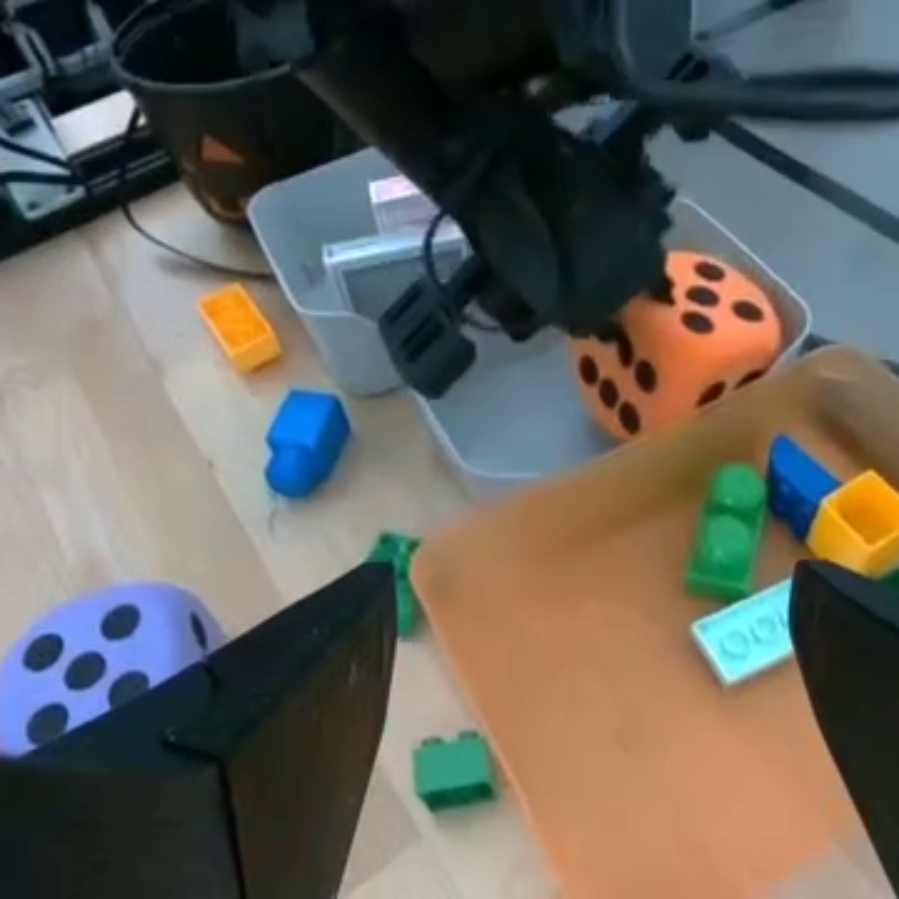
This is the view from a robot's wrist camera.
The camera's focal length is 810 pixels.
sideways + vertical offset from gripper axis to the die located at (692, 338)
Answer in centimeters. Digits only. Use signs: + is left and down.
[-7.3, 2.6]
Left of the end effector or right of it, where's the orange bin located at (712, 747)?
right
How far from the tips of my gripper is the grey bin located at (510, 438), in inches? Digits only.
14.5
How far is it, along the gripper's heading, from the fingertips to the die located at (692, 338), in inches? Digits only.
10.9
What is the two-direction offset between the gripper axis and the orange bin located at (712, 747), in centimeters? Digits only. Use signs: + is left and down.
[-7.8, 19.4]
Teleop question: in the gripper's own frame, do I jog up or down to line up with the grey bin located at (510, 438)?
down
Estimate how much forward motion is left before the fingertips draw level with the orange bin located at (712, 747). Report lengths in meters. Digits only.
0.194
